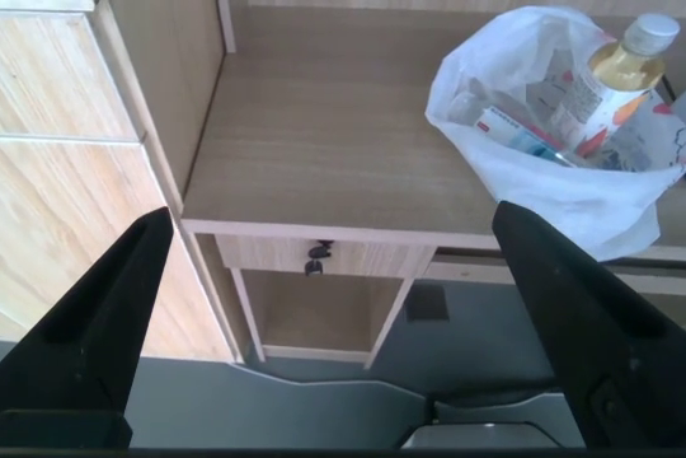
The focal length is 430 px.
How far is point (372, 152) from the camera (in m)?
0.557
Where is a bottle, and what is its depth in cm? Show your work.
Pixel: (615, 82)
Edges: (591, 56), (641, 103)
Size in pixels = √((641 − 591)² + (103 − 56)²) = 69 px
Physical size ≈ 7.3 cm
Distance from the camera = focal length × physical size / size in pixels = 430 × 7.3 / 69 = 45.5 cm
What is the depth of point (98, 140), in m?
0.419
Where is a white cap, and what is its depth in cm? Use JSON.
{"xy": [652, 32], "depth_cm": 40.8}
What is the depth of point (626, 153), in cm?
51.0
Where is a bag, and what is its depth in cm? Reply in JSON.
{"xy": [595, 202], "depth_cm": 41.3}
